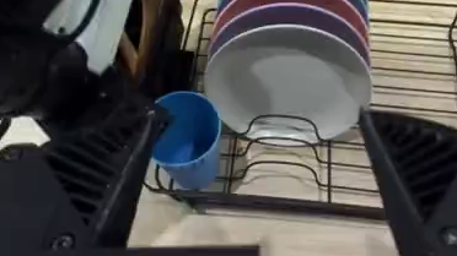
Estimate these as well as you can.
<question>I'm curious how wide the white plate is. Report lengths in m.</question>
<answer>0.172 metres</answer>
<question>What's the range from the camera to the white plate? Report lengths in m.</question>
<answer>0.479 metres</answer>
